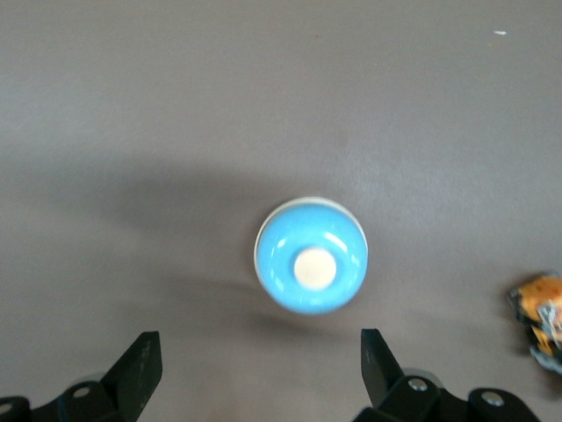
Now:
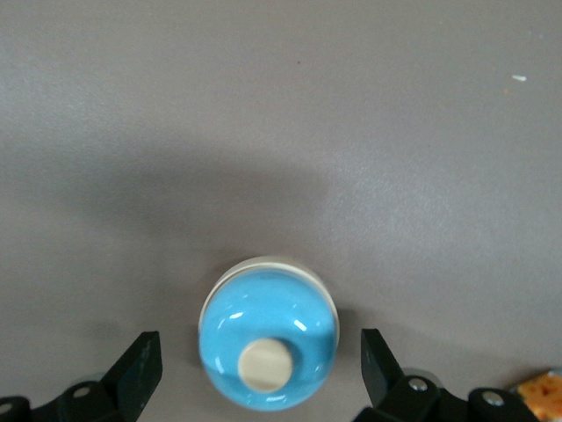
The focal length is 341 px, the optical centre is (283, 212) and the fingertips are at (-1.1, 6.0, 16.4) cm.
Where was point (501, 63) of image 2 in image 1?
[484, 22]
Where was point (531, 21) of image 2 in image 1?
out of view
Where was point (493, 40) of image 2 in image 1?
[475, 3]
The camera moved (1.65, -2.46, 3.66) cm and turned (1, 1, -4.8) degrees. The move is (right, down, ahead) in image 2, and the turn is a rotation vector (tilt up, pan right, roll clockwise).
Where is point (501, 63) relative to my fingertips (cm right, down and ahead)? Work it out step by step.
In image 1: (484, 22)
Lens distortion: small
Without the rotation = (484, 22) rotated by (-1, -1, 4.8) degrees = (489, 48)
Parallax in y = 48 - 63 = -15 px
Pixels from centre = 48 - 212 = -164 px
Depth = (focal length * move down - pixels from centre * move ahead) / parallax = (341 * (-2.46) - (-164) * 3.66) / (-15) = (-838.86 - (-600.24)) / (-15) = -238.62 / (-15) = 15.9 cm
Right of the camera = (x - centre x) * depth / focal length = (501 - 283) * 15.9 / 341 = 10.2 cm
Down from the camera = (y - centre y) * depth / focal length = (63 - 212) * 15.9 / 341 = -6.9 cm
From the fingertips = (right, down, depth) - fingertips = (10.2, -6.9, 15.9) - (-1.1, 6.0, 16.4) = (11.3, -12.9, -0.5) cm
Would closing now pinch that exact spot? no
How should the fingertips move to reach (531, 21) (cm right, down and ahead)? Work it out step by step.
In image 1: out of view, so can't triangulate
Estimated depth: about 15.6 cm
Right of the camera: about 11.5 cm
Down from the camera: about -8.8 cm
From the fingertips = (right, down, depth) - fingertips = (11.5, -8.8, 15.6) - (-1.1, 6.0, 16.4) = (12.6, -14.8, -0.8) cm
Would closing now pinch that exact spot? no
